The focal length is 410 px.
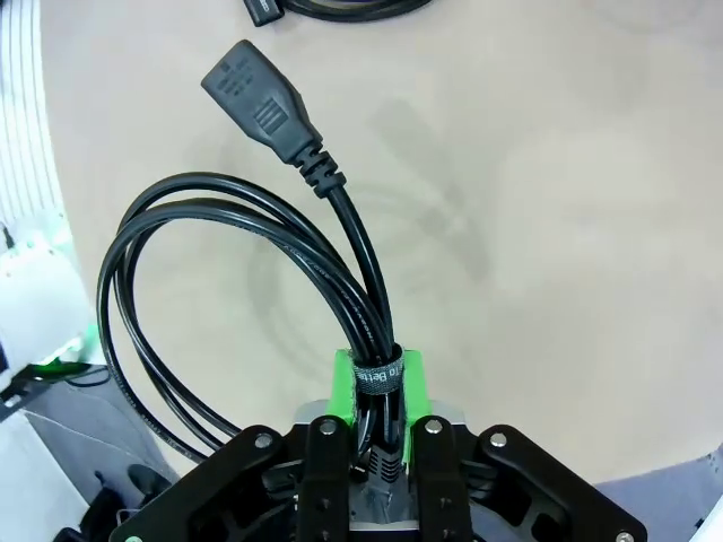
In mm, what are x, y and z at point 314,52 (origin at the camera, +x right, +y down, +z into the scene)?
(-28, -130, 209)

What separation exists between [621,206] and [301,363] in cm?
24.6

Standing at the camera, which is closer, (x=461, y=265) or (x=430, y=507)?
(x=430, y=507)

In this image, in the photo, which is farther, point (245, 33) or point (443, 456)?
point (245, 33)

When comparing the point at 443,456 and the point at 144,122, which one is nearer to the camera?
the point at 443,456

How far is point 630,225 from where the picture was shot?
0.22 meters

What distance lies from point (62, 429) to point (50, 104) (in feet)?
8.69

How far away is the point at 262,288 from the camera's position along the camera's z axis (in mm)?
274

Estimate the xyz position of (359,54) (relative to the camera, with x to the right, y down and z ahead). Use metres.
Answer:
(-0.002, -0.127, 0.207)

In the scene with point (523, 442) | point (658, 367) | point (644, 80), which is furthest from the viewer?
point (658, 367)

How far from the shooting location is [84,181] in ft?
0.86

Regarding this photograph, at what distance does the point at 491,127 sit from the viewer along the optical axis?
0.21 m

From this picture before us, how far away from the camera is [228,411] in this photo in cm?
32.9

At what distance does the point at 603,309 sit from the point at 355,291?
0.20 m

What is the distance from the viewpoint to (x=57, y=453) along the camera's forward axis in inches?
84.43

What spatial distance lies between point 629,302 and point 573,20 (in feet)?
0.61

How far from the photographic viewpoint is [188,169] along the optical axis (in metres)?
0.25

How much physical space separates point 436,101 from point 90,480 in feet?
10.22

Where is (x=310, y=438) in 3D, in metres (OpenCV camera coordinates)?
(-0.014, 0.043, 0.105)

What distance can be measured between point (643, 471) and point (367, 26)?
1.447ft

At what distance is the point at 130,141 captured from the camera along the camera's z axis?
0.800 feet

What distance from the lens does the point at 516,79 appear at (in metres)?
0.20

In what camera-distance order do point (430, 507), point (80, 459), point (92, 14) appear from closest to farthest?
1. point (430, 507)
2. point (92, 14)
3. point (80, 459)
